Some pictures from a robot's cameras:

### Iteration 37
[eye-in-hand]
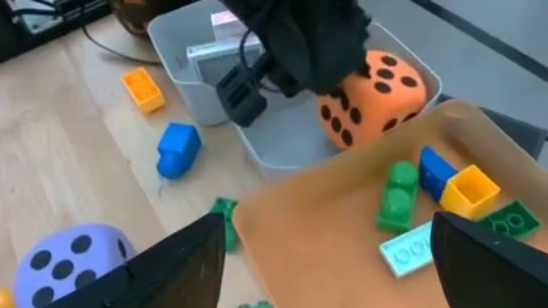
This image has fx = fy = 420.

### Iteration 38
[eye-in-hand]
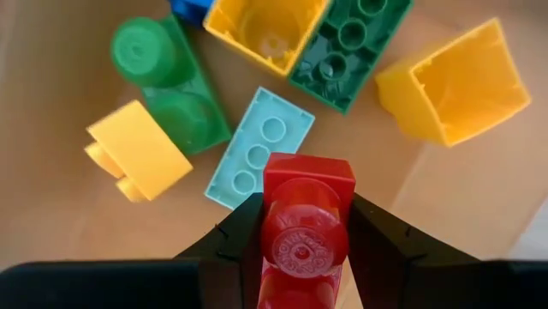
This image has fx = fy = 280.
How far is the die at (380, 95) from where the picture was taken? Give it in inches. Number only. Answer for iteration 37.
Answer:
14.8
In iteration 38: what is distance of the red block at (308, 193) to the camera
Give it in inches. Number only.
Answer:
3.3

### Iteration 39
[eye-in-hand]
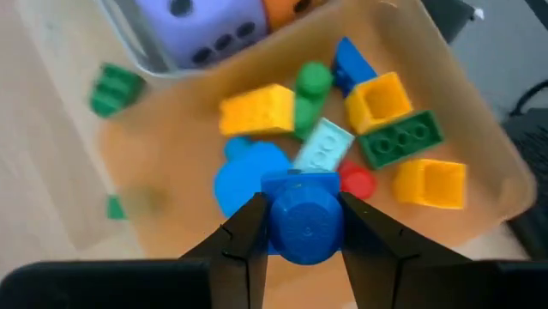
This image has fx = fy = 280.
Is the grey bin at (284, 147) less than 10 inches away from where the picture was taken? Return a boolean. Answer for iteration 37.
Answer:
False

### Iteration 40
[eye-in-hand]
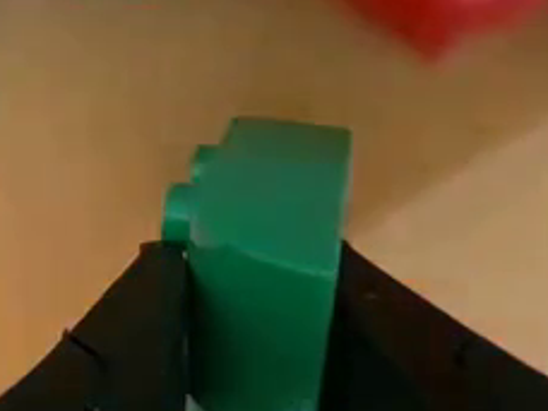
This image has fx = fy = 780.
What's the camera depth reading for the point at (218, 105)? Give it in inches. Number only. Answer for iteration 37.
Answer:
18.7
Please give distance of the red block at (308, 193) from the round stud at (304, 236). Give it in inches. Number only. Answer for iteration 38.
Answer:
0.5
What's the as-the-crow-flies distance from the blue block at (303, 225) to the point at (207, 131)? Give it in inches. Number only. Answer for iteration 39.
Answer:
7.3
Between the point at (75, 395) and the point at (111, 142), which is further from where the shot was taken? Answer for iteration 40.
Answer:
point at (111, 142)
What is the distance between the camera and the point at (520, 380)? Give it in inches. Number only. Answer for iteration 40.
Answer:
2.7
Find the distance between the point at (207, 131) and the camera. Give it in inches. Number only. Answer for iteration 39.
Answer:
10.1
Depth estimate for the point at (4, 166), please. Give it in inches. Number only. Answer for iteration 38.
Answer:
6.3
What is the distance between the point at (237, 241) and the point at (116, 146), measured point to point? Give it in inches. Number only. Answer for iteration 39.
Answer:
9.3
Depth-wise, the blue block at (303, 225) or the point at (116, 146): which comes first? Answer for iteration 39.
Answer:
blue block at (303, 225)
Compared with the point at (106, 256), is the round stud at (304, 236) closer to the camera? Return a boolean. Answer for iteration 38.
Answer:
True
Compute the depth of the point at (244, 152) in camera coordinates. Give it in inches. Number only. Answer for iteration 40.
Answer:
4.1
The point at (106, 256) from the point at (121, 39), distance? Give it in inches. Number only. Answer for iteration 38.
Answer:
5.3
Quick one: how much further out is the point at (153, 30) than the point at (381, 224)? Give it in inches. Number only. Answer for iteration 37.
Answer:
4.5
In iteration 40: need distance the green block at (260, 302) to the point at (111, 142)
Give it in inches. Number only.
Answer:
2.5
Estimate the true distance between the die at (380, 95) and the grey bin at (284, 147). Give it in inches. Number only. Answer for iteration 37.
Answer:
5.4
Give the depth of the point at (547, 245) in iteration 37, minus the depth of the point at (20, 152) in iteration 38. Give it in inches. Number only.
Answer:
7.9
